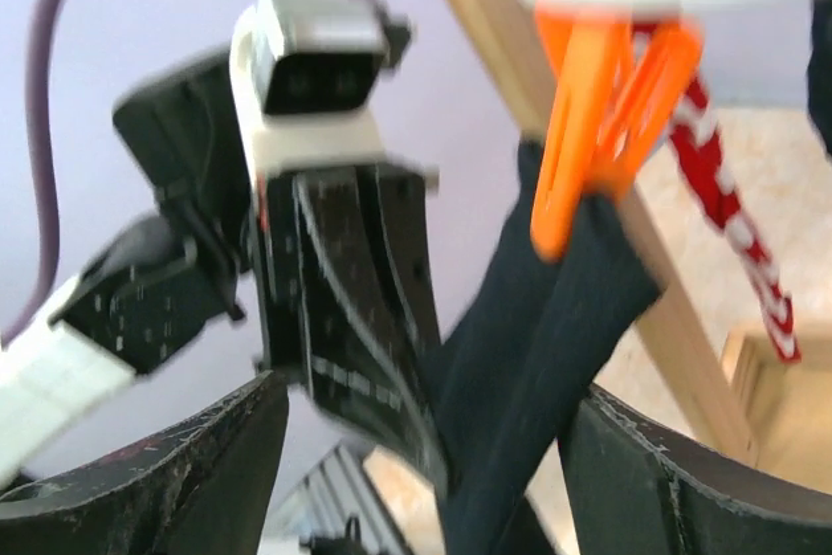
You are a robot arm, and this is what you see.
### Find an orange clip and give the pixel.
column 590, row 114

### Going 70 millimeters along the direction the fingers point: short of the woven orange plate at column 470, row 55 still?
no woven orange plate in this image

